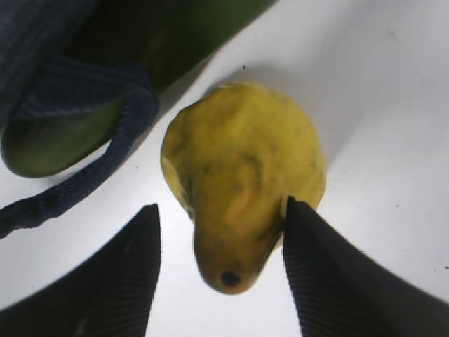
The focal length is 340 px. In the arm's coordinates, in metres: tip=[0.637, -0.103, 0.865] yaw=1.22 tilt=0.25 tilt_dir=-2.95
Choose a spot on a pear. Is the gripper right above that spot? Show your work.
Pear: pixel (242, 190)
Spot straight below the gripper: (222, 227)
Gap right in the image ≈ 0.006 m
Gap up in the image ≈ 0.015 m
Image right, in the arm's axes = (cos(yaw), sin(yaw)) = (cos(1.22), sin(1.22)) = (0.344, 0.939)
Image up, in the arm's axes = (-sin(yaw), cos(yaw)) = (-0.939, 0.344)
Move = gap right × image right + gap up × image up = 0.006 × (0.344, 0.939) + 0.015 × (-0.939, 0.344) = (-0.012, 0.011) m
Goal = tip + move = (0.637, -0.103) + (-0.012, 0.011) = (0.625, -0.092) m
Length of the move = √((-0.012)² + 0.011²) = 0.016 m
Lined up (within 0.02 m)? 0.016 < 0.02, so yes
